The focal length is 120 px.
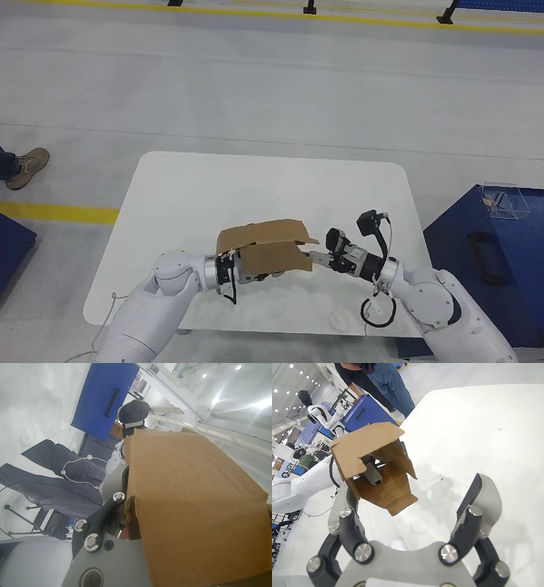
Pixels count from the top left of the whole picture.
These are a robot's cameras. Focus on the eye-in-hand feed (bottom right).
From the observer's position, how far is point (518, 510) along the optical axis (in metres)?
0.223

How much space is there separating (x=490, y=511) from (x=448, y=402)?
57.8 cm

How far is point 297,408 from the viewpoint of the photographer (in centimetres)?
474.1

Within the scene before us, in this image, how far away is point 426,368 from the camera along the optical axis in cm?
299.7

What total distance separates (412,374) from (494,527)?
4.518 metres

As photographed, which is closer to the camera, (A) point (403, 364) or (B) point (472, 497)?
(B) point (472, 497)

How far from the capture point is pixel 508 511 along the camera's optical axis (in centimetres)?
23.2

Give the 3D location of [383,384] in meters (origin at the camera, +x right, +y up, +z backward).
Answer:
(-0.303, 1.140, -1.442)

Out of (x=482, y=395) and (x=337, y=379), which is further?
(x=337, y=379)

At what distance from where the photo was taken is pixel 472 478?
306mm

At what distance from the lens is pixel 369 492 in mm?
179

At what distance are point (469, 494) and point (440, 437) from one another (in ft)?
1.291

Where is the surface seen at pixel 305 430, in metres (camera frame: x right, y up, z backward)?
(-3.735, 1.612, -3.998)

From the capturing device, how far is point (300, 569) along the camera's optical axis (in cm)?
214.3

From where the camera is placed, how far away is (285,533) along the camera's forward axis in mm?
3661

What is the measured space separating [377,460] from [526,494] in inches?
11.69

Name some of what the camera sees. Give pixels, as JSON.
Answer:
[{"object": "carton", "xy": [376, 460]}]

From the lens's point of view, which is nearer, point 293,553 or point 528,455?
point 528,455
